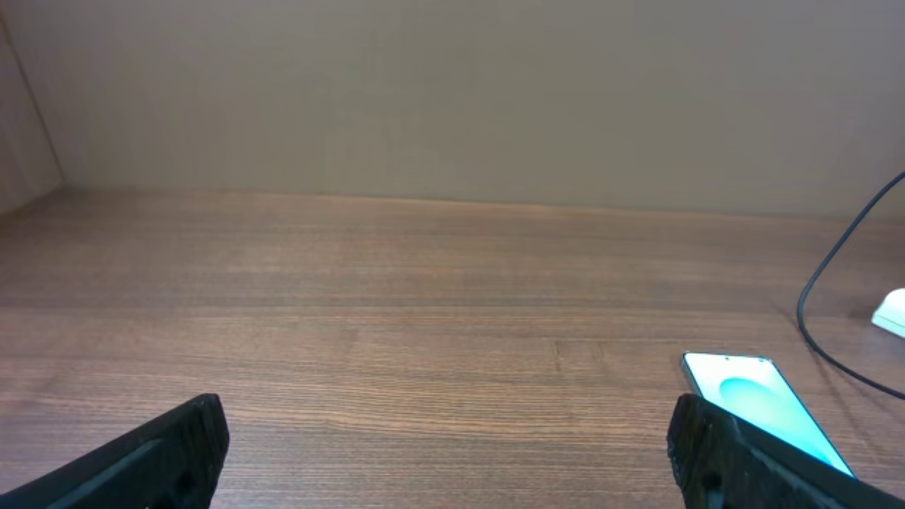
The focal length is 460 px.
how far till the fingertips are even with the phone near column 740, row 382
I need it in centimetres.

19.1

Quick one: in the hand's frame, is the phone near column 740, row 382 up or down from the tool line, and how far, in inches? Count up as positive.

-6.3

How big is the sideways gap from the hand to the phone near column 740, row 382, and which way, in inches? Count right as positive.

+8.4

